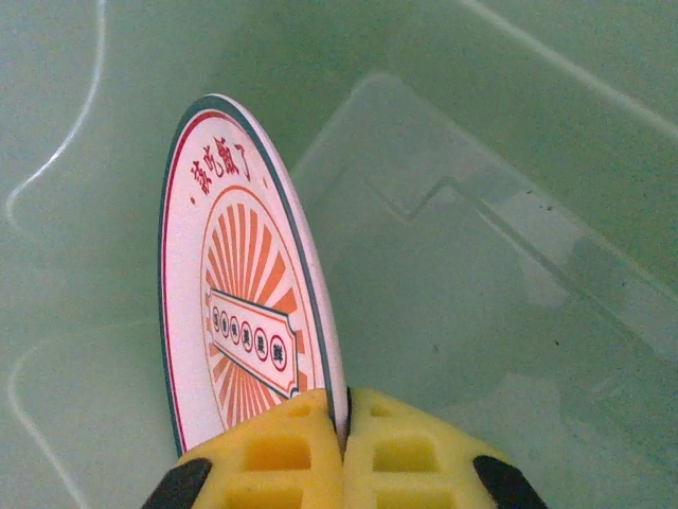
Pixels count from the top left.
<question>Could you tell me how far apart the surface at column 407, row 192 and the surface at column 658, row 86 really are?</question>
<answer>around 12.8 cm</answer>
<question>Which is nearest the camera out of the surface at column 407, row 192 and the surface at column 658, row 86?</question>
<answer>the surface at column 658, row 86</answer>
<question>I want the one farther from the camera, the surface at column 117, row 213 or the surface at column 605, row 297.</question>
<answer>the surface at column 117, row 213</answer>
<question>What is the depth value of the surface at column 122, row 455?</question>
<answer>around 19.1 cm</answer>
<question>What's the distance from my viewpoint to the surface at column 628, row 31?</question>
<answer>around 19.7 cm</answer>
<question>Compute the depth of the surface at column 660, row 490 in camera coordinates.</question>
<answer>around 18.7 cm</answer>
